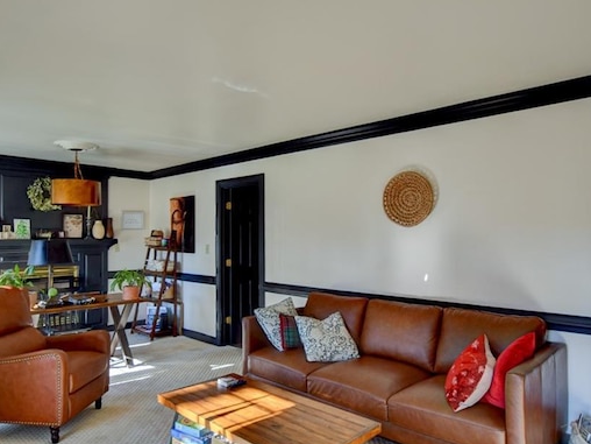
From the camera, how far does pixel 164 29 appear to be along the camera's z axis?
2005 millimetres

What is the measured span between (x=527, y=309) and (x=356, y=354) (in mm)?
1243

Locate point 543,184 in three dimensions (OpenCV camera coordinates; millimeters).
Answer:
(1665, -249, 2970)

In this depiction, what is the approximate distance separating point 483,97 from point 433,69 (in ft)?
2.50

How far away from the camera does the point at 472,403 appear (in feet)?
8.02

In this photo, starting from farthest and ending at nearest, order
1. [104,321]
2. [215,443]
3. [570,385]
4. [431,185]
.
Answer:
[104,321] > [431,185] > [570,385] > [215,443]

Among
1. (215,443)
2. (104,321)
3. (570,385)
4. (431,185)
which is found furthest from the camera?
(104,321)

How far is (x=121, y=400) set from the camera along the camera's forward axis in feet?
11.5

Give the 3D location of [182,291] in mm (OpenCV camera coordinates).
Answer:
(-1606, 987, 5984)

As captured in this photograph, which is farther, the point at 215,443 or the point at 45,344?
the point at 45,344

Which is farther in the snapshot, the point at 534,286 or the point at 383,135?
the point at 383,135

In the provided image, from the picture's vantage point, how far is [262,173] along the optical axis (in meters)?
4.90

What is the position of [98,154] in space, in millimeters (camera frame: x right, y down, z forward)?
(-2390, -816, 5114)

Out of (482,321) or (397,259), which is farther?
(397,259)

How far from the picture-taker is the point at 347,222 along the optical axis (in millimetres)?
4089

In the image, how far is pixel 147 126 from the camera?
12.6 ft

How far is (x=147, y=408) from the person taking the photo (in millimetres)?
3356

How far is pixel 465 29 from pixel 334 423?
204 centimetres

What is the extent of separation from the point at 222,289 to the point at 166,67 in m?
3.37

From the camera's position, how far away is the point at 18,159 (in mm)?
5180

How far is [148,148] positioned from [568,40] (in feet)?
13.1

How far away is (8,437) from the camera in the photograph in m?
2.82

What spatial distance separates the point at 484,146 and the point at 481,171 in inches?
7.4
